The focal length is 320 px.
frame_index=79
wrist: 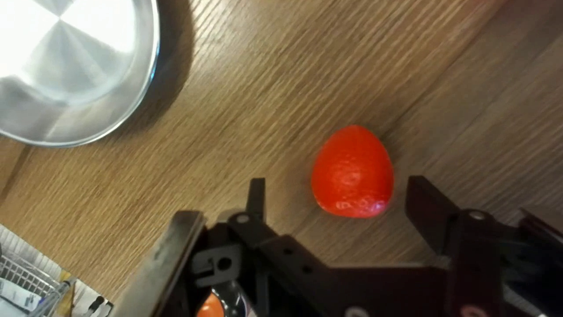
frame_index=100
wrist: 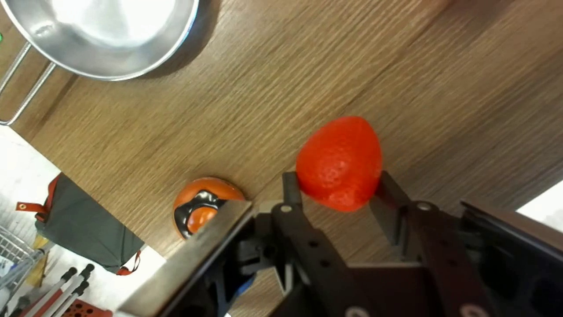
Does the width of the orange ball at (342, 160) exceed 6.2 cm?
No.
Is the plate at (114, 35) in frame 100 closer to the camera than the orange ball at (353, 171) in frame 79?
No.
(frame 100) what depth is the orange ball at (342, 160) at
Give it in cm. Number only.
15.2
